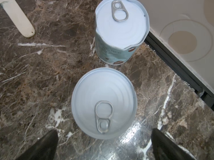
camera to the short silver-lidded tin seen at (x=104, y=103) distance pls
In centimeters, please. 11.2 cm.
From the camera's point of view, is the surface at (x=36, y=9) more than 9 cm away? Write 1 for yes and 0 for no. 1
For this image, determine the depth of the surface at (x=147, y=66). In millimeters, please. 190 mm.
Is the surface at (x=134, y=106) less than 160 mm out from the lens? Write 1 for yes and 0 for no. 1
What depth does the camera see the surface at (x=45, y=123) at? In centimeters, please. 15.6 cm.
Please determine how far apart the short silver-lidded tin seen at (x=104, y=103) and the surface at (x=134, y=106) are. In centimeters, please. 3.5 cm.
